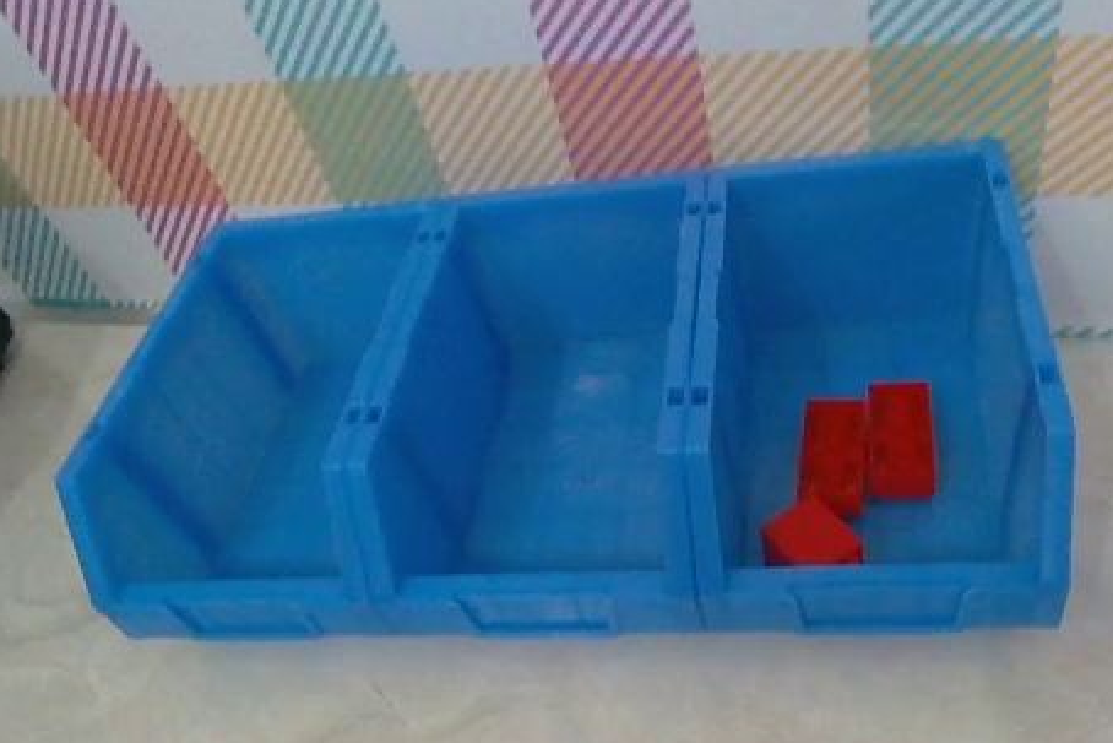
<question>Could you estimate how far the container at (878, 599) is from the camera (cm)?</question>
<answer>Roughly 40.7cm from the viewpoint.</answer>
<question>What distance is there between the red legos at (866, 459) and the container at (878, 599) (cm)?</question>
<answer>Roughly 10.1cm in a straight line.</answer>
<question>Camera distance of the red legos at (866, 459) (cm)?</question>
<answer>Looks like 48.8cm.</answer>
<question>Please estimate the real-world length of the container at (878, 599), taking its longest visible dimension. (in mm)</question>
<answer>Roughly 454mm.</answer>
